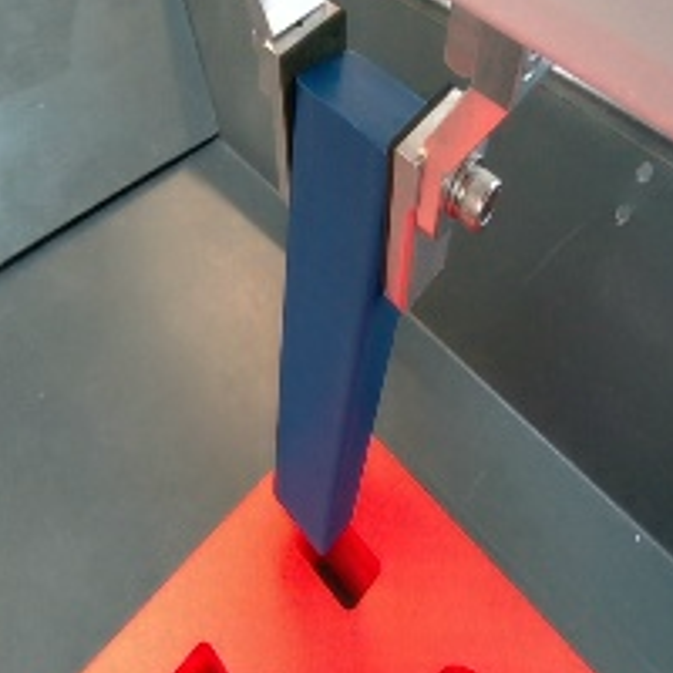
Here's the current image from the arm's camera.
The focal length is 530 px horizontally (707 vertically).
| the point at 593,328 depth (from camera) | 12in |
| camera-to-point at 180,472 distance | 12in |
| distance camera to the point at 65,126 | 16in |
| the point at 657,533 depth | 12in |
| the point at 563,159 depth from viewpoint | 12in |
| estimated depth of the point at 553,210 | 12in |
